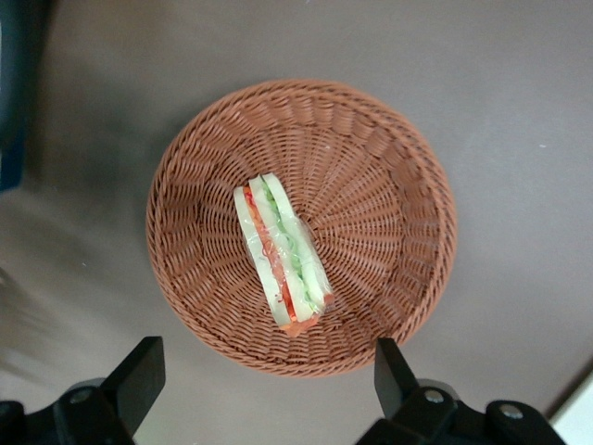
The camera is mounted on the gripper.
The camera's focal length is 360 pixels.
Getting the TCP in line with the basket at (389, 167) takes 10 centimetres right and 8 centimetres up.
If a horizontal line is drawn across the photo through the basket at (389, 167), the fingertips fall below it.
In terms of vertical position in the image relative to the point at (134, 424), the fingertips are further up.
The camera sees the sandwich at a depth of 31 centimetres.
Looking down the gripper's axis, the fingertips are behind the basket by 20 centimetres.
